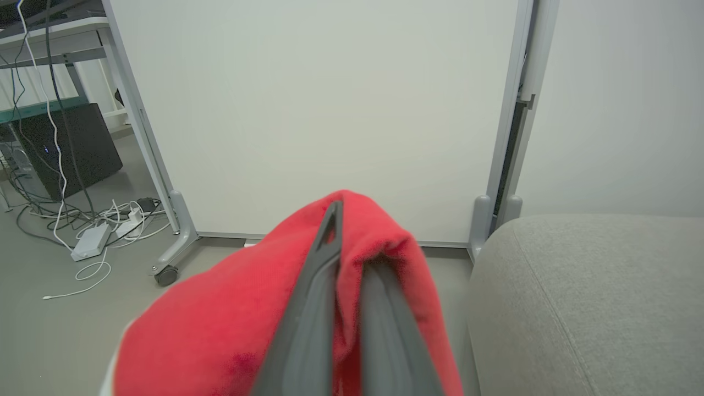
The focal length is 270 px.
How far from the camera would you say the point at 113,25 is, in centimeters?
Estimated at 66.0 centimeters.
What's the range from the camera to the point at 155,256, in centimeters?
Depth: 97.3 centimeters.
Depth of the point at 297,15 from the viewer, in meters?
The depth is 0.593 meters.
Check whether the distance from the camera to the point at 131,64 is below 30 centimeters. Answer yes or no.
no
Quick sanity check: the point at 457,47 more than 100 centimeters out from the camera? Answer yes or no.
no
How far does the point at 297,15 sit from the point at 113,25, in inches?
Estimated: 19.9 inches.
